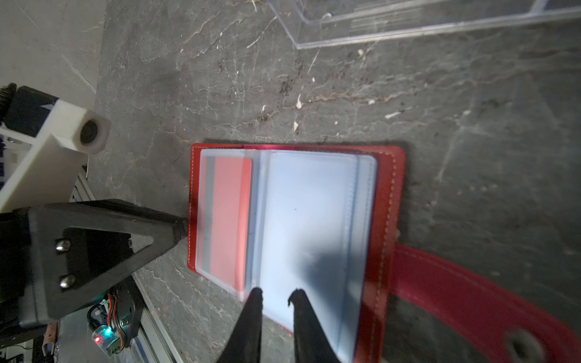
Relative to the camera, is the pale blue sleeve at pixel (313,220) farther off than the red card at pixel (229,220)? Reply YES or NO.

NO

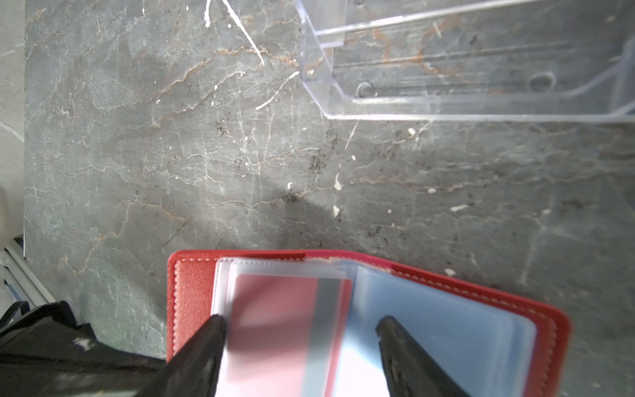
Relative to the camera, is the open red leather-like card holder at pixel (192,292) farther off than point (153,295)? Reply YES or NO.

NO

